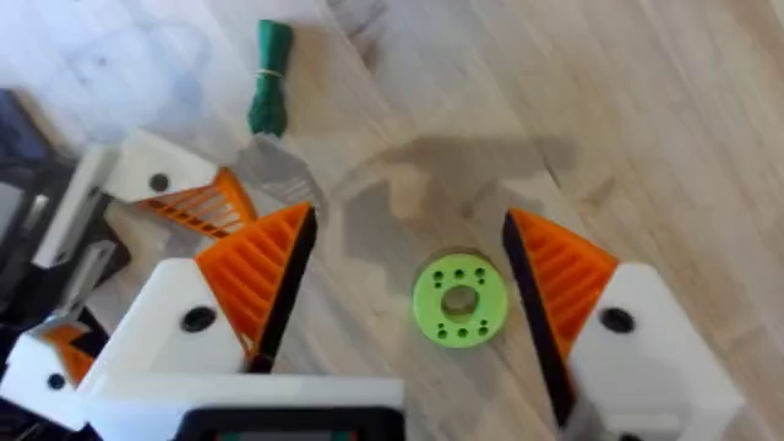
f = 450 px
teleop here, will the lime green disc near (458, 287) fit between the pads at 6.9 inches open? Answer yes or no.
yes

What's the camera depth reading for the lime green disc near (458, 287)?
17 inches

